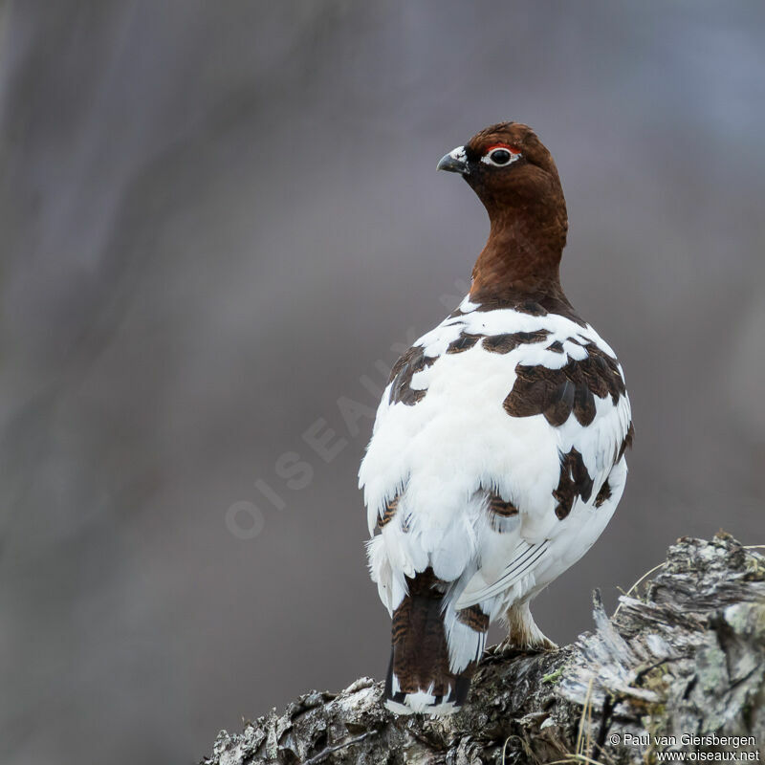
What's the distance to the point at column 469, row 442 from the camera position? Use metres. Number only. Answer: 0.702
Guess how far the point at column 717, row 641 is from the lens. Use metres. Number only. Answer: 0.554
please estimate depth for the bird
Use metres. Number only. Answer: 0.702
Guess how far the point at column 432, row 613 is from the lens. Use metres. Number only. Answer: 0.670
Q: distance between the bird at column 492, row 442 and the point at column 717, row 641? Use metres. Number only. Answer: 0.192
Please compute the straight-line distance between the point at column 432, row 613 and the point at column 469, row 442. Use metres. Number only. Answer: 0.102
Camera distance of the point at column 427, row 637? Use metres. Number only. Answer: 0.665
